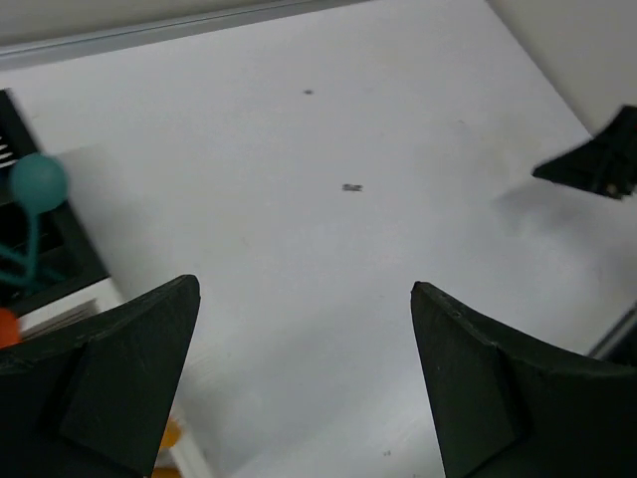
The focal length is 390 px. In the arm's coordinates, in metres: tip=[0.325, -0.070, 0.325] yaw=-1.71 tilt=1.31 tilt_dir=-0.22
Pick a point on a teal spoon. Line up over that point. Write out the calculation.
Teal spoon: pixel (37, 180)
Where the gripper would land: (231, 369)
Error right in the picture: about -0.168 m
Error up in the picture: about 0.112 m
Picture right, in the arm's axes = (cos(yaw), sin(yaw)) = (cos(-1.71), sin(-1.71)) = (-0.139, -0.990)
Picture up, in the arm's axes = (-sin(yaw), cos(yaw)) = (0.990, -0.139)
Move = error right * picture right + error up * picture up = -0.168 * (-0.139, -0.990) + 0.112 * (0.990, -0.139) = (0.134, 0.151) m
New position = tip + move = (0.325, -0.070) + (0.134, 0.151) = (0.459, 0.081) m
Length of the move = sqrt(0.134^2 + 0.151^2) = 0.202 m
Already lined up (within 0.02 m)? 0.202 >= 0.02, so no
